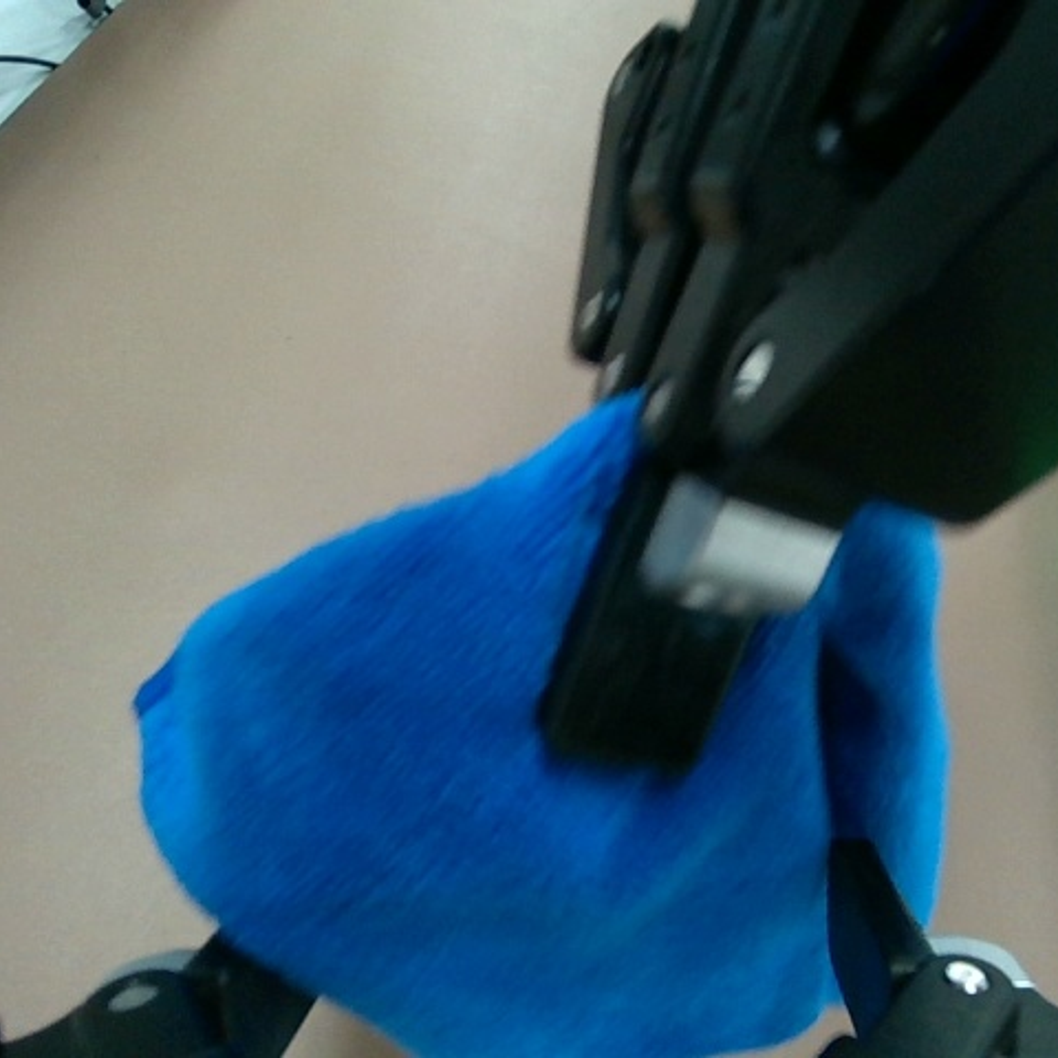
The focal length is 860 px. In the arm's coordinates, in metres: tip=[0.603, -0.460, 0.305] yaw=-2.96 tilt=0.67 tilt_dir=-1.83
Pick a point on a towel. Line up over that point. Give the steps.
Towel: at (413, 838)
Going straight down, the gripper lands at: (585, 861)
Error right in the picture ≈ -0.037 m
Error up in the picture ≈ -0.006 m (measured parallel to the ground, though from here the point appears above the landing spot)
Picture right, in the arm's axes = (cos(yaw), sin(yaw)) = (cos(-2.96), sin(-2.96)) = (-0.984, -0.181)
Picture up, in the arm's axes = (-sin(yaw), cos(yaw)) = (0.181, -0.984)
Move = error right × picture right + error up × picture up = -0.037 × (-0.984, -0.181) + (-0.006) × (0.181, -0.984) = (0.035, 0.013) m
Goal = tip + move = (0.603, -0.460) + (0.035, 0.013) = (0.638, -0.447) m
Length of the move = √(0.035² + 0.013²) = 0.037 m
Lined up before the move (within 0.02 m)? 0.037 ≥ 0.02, so no
